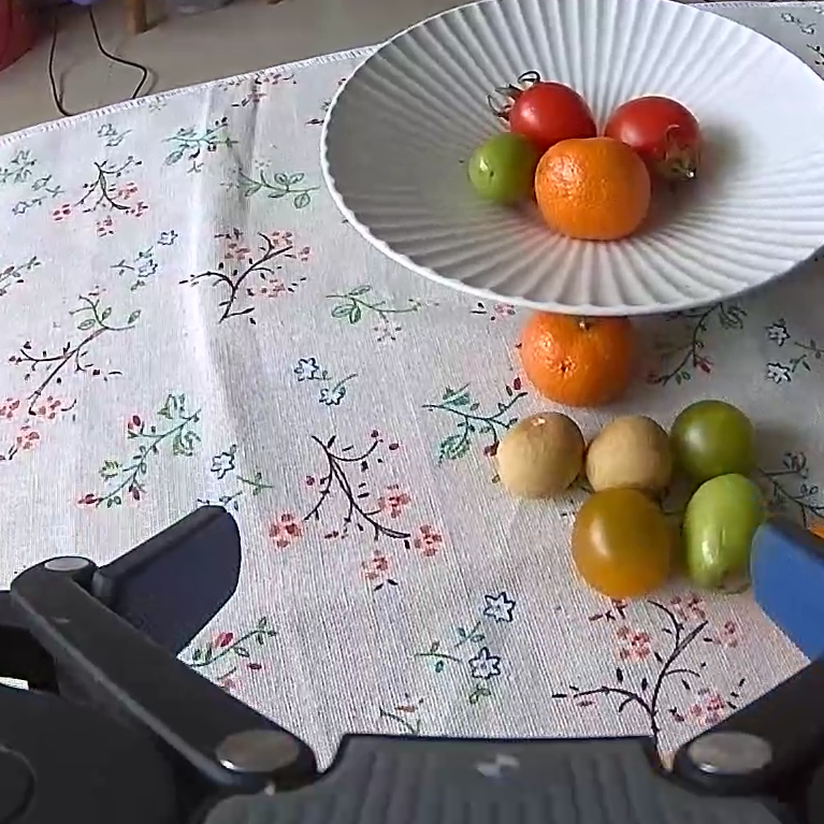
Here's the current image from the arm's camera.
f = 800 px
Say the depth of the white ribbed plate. 0.300 m
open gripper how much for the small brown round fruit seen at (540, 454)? 0.026 m
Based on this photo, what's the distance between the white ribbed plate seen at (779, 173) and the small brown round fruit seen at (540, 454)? 0.155 m
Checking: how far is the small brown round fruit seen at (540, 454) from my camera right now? 0.233 m
